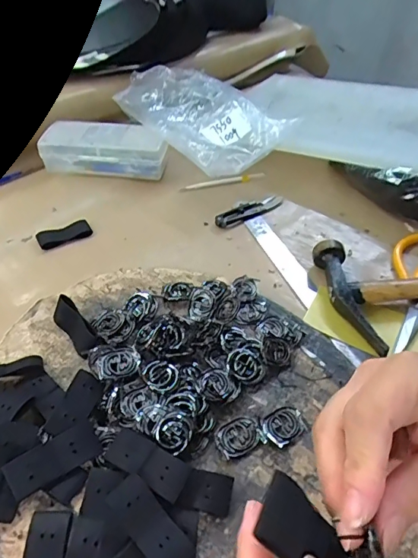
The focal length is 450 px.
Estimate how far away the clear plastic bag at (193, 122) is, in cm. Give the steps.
Edge pixels: (137, 72), (256, 162)
True size ≈ 21.0 cm
Apparent size = √((256 − 137)² + (162 − 72)²) = 149 px
Distance from the camera = focal length × true size ÷ apparent size = 450 × 21.0 ÷ 149 = 63.4 cm
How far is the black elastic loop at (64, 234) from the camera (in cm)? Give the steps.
Edge pixels: (37, 242), (90, 227)
True size ≈ 6.5 cm
Apparent size = √((90 − 37)² + (242 − 227)²) = 55 px
Distance from the camera = focal length × true size ÷ apparent size = 450 × 6.5 ÷ 55 = 53.2 cm
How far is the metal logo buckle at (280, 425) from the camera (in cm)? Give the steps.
Edge pixels: (266, 438), (300, 413)
True size ≈ 3.3 cm
Apparent size = √((300 − 266)² + (438 − 413)²) = 42 px
Distance from the camera = focal length × true size ÷ apparent size = 450 × 3.3 ÷ 42 = 35.4 cm
